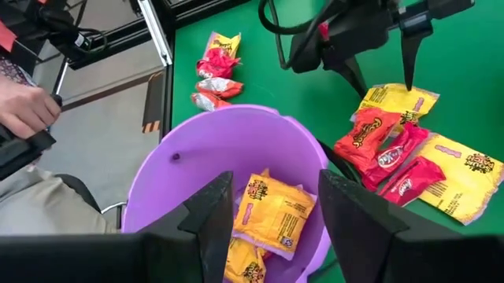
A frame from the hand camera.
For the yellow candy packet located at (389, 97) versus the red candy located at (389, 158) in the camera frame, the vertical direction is up.
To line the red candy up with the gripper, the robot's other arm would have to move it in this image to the left.
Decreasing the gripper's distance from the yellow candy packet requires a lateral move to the right.
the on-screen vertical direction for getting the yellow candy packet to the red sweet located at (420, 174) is down
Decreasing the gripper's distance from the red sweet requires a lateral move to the right.
